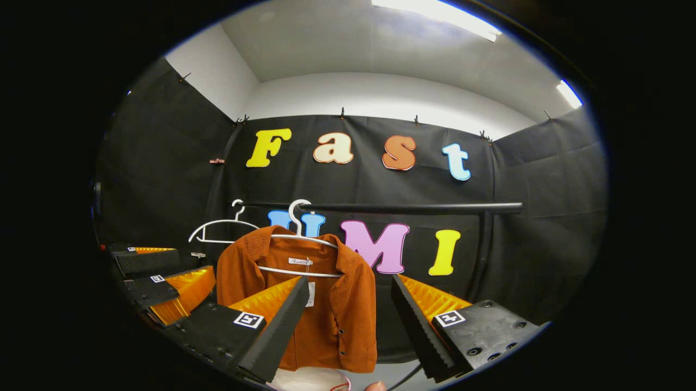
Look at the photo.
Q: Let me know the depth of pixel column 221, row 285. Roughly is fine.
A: 284 mm
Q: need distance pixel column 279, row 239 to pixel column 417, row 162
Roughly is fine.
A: 869 mm
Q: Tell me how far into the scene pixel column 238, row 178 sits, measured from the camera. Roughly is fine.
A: 957 mm
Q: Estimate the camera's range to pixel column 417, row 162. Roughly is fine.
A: 943 mm
